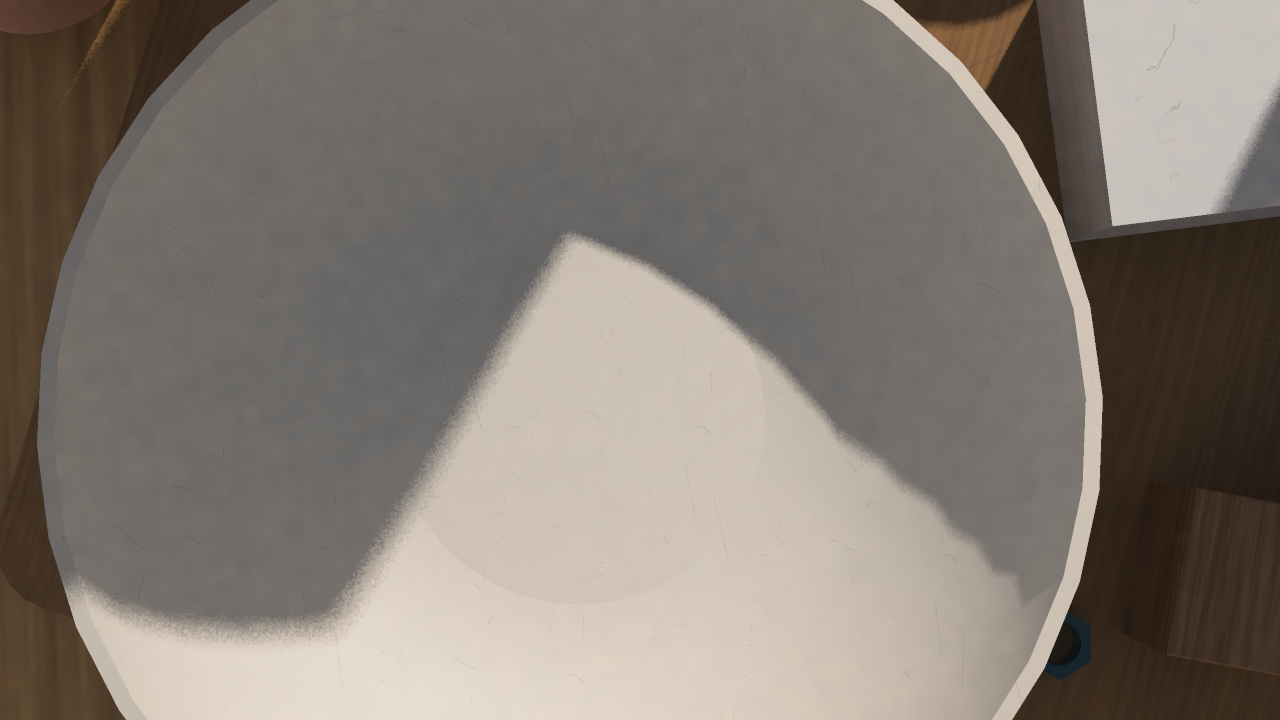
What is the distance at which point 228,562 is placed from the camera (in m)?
0.36

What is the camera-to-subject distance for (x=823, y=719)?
0.36 m

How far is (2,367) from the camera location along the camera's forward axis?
0.38 metres

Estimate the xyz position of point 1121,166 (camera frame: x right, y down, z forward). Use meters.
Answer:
(0.091, -0.036, 0.344)

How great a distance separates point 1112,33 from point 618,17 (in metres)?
0.09

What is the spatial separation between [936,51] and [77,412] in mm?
168

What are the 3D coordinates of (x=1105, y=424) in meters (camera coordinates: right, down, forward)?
(0.097, 0.013, 0.379)

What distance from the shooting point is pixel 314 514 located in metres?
0.37

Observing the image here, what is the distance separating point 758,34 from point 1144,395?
0.11 m

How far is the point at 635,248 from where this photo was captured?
1.234 ft

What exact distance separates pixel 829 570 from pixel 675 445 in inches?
1.58

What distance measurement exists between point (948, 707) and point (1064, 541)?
0.128ft

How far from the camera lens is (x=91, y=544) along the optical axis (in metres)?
0.33

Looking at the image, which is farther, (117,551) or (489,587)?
(489,587)

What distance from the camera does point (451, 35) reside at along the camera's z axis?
0.36 metres

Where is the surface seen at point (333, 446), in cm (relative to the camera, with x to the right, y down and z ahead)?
(-6.3, 1.8, 37.4)

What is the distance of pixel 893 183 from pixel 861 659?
0.09 meters

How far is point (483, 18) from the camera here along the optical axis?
1.163 ft

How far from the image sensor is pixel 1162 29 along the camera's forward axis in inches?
13.57

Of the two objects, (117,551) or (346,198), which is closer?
(117,551)
